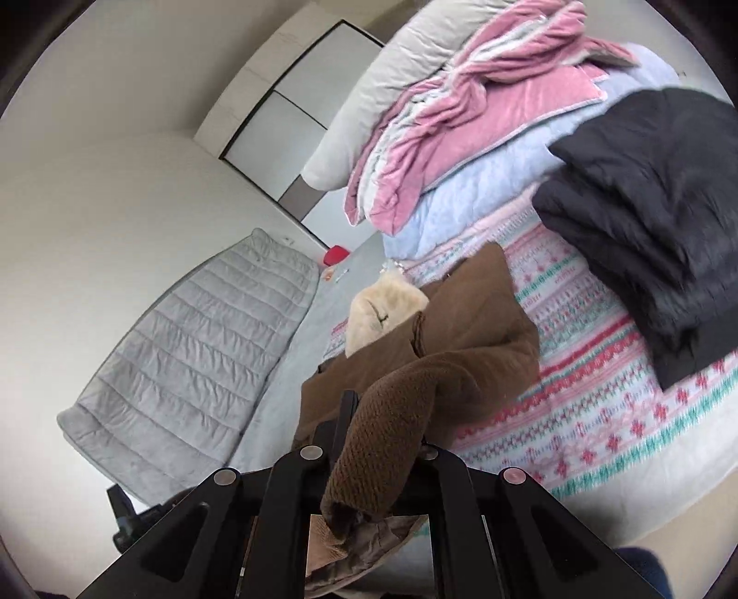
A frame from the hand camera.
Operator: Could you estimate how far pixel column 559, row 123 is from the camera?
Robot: approximately 14.2 inches
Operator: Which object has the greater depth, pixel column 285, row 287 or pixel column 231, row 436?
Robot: pixel column 285, row 287
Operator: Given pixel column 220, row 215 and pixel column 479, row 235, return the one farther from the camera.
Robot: pixel column 220, row 215
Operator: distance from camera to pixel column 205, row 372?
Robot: approximately 39.4 inches
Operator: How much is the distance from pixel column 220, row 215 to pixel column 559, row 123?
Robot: approximately 78.6 inches
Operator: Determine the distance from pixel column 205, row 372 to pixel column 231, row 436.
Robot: approximately 11.0 inches
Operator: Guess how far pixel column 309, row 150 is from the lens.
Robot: approximately 78.9 inches
